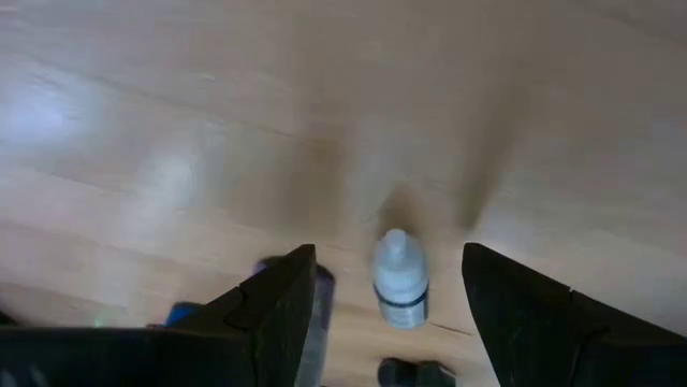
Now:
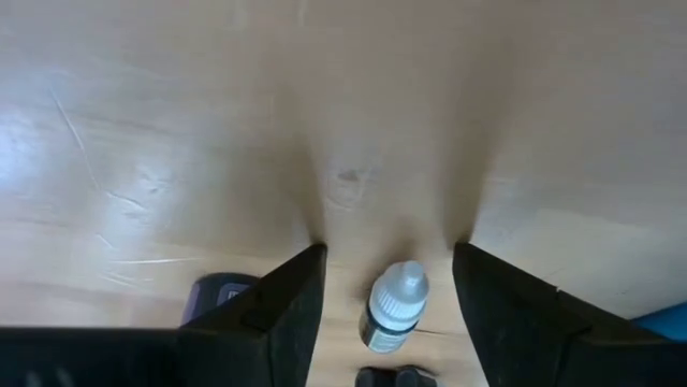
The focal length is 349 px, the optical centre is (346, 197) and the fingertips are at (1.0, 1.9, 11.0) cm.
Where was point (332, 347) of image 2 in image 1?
[357, 335]
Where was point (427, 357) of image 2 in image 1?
[448, 354]
